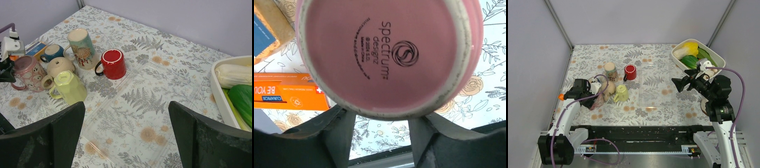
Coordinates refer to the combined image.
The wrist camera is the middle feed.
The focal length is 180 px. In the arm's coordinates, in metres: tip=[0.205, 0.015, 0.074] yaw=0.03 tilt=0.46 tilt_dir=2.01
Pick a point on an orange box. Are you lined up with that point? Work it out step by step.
Orange box: at (272, 92)
Spot straight below the gripper: (393, 66)
Gap right in the image ~ -0.150 m
Gap up in the image ~ -0.037 m
Image right, in the arm's axes = (cos(yaw), sin(yaw)) = (cos(0.03), sin(0.03)) = (1.000, 0.030)
Image up, in the arm's axes = (-sin(yaw), cos(yaw)) = (-0.030, 1.000)
Move = gap right * image right + gap up * image up = -0.150 * (1.000, 0.030) + (-0.037) * (-0.030, 1.000) = (-0.149, -0.041) m
New position = tip + move = (0.205, 0.015) + (-0.149, -0.041) = (0.056, -0.026) m
Distance to move = sqrt((-0.149)**2 + (-0.041)**2) = 0.155 m
Lined up (within 0.02 m)? 0.155 >= 0.02, so no
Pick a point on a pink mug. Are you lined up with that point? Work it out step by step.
Pink mug: at (389, 44)
Spot straight below the gripper: (393, 66)
Gap right in the image ~ 0.015 m, ignoring height (the point only appears left of the landing spot because of the viewpoint)
Gap up in the image ~ 0.062 m
Image right, in the arm's axes = (cos(yaw), sin(yaw)) = (cos(0.03), sin(0.03)) = (1.000, 0.030)
Image up, in the arm's axes = (-sin(yaw), cos(yaw)) = (-0.030, 1.000)
Move = gap right * image right + gap up * image up = 0.015 * (1.000, 0.030) + 0.062 * (-0.030, 1.000) = (0.013, 0.062) m
New position = tip + move = (0.205, 0.015) + (0.013, 0.062) = (0.218, 0.077) m
Distance to move = sqrt(0.013**2 + 0.062**2) = 0.063 m
Lined up (within 0.02 m)? 0.063 >= 0.02, so no
